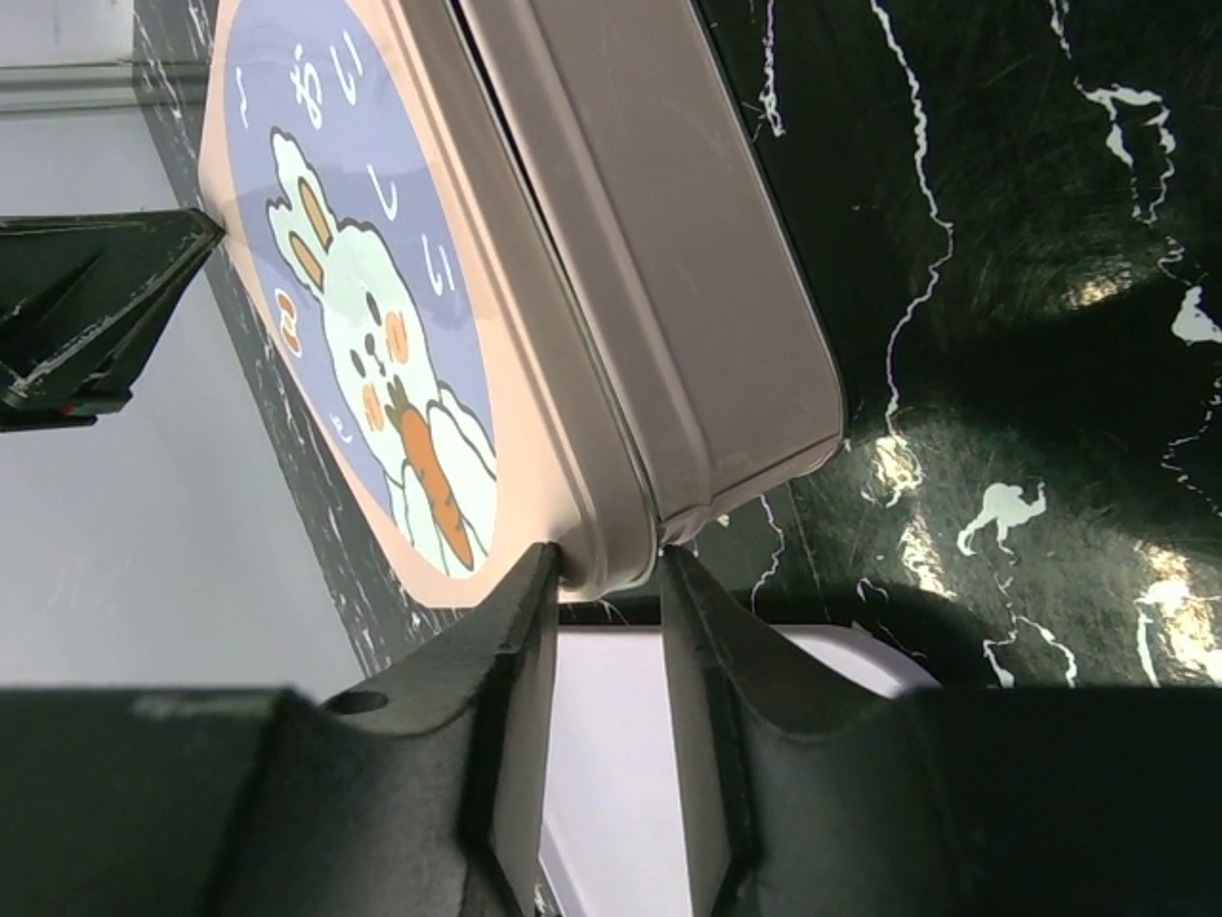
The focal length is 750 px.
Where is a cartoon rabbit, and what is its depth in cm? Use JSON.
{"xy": [430, 447], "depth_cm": 19.6}
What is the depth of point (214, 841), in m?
0.031
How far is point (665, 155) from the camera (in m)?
0.147
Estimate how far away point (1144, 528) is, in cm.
12.8
